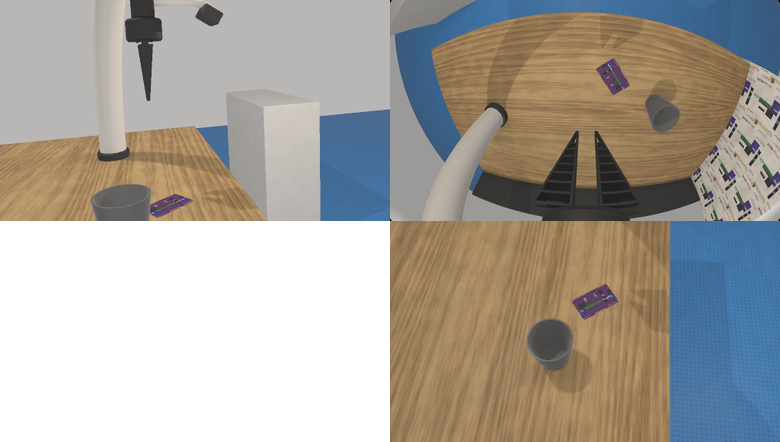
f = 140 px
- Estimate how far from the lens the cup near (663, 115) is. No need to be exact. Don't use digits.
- Thirty-five centimetres.
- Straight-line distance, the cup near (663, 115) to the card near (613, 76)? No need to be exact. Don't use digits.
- Eighteen centimetres.
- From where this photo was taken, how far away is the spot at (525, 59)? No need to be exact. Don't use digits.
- Thirty-two centimetres.
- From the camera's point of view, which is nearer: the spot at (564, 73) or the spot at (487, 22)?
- The spot at (564, 73).
